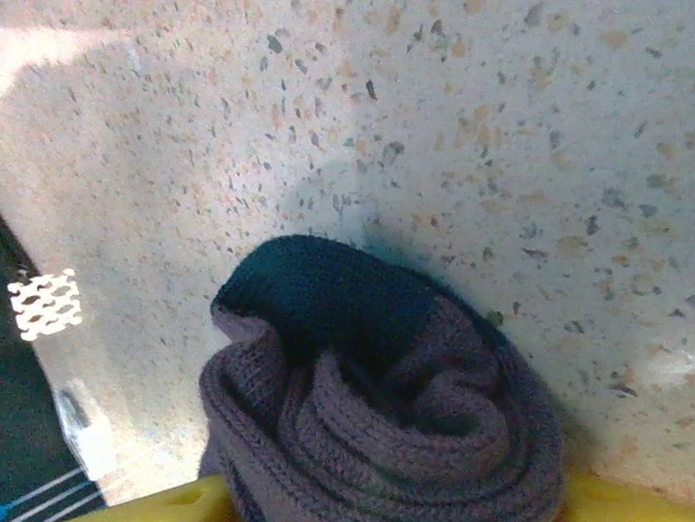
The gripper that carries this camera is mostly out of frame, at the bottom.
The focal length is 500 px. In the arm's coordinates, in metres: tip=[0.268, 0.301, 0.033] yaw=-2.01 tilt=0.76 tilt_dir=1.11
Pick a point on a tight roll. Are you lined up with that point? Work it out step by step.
Tight roll: pixel (380, 421)
Spot straight below the gripper: (389, 497)
Gap right in the picture ≈ 0.007 m
Gap up in the picture ≈ 0.027 m
Picture right, in the arm's axes = (cos(yaw), sin(yaw)) = (cos(-2.01), sin(-2.01)) = (-0.425, -0.905)
Picture up, in the arm's axes = (-sin(yaw), cos(yaw)) = (0.905, -0.425)
Move = gap right · picture right + gap up · picture up = 0.007 · (-0.425, -0.905) + 0.027 · (0.905, -0.425) = (0.021, -0.018) m
New position = tip + move = (0.268, 0.301) + (0.021, -0.018) = (0.289, 0.283) m
Length of the move = √(0.021² + (-0.018)²) = 0.028 m
Lined up (within 0.02 m)? 0.028 ≥ 0.02, so no
